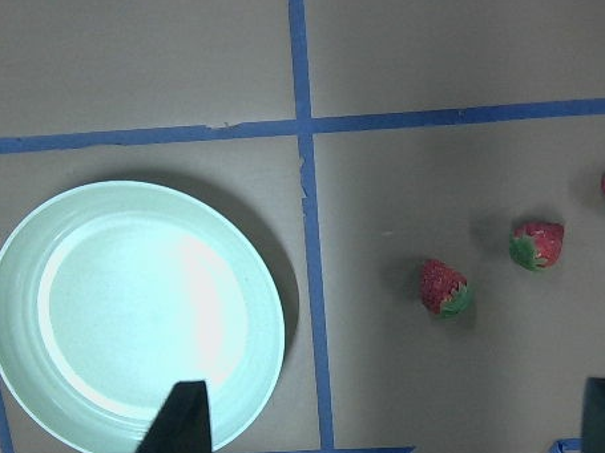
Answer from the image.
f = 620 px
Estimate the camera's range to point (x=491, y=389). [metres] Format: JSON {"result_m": 0.419}
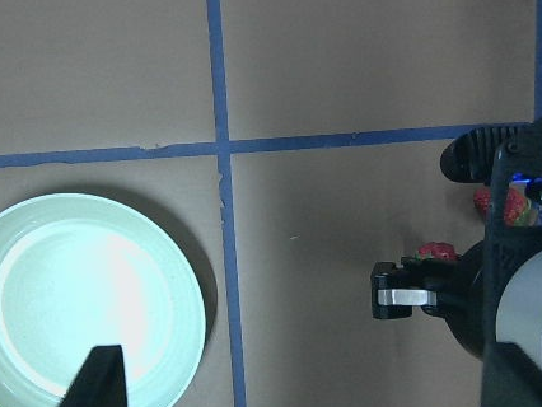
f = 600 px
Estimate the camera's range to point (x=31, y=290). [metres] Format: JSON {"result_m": 0.460}
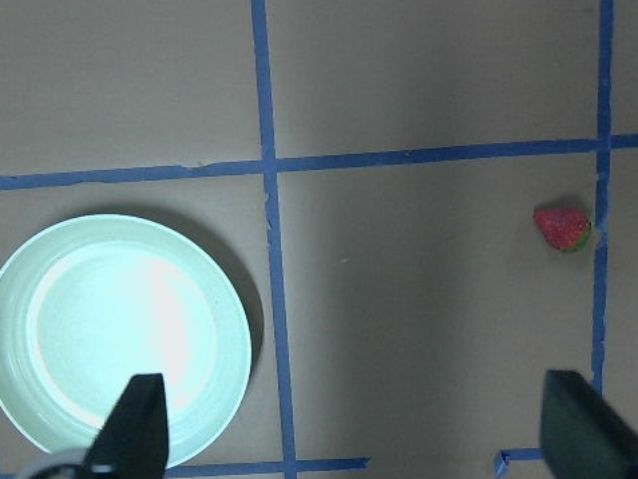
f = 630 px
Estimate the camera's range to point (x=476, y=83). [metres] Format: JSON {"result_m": 0.440}
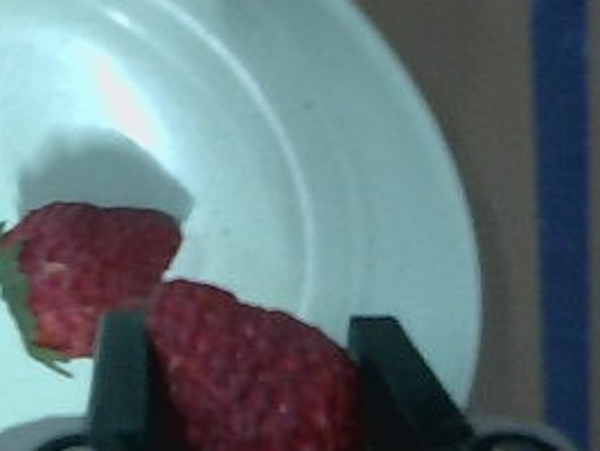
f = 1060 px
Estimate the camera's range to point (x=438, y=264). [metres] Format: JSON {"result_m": 0.196}
